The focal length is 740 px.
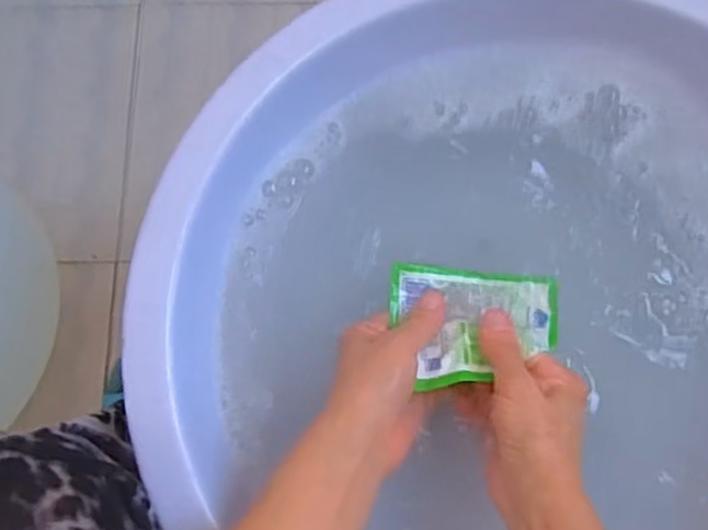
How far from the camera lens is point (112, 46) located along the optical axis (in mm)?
824

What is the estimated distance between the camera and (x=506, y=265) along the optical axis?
468 mm

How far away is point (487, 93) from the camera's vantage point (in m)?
0.469

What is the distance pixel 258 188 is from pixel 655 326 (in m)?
0.254

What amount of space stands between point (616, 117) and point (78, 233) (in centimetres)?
54.4

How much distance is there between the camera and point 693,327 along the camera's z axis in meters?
0.441

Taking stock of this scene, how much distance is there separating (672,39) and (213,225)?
30.0cm

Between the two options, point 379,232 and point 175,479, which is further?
point 379,232

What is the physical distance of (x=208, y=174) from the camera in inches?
16.02

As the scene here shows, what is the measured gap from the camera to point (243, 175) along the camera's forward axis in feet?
1.434

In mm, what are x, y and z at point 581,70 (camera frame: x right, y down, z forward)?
(144, -123, 467)

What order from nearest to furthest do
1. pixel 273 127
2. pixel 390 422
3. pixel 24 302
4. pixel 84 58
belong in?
pixel 390 422, pixel 273 127, pixel 24 302, pixel 84 58

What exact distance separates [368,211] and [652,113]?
0.189 m

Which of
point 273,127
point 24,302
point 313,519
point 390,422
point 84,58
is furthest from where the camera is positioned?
point 84,58

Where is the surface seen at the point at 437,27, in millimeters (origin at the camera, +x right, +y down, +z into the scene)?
(53, -151, 470)

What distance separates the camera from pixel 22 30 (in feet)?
2.710

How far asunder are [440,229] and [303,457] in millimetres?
180

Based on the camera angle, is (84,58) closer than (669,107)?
No

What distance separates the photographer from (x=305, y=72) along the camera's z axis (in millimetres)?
431

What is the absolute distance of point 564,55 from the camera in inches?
18.35

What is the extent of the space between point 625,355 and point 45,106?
2.143 feet

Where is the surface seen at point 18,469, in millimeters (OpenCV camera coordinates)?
(-131, 80, 289)

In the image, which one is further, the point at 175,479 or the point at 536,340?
the point at 536,340
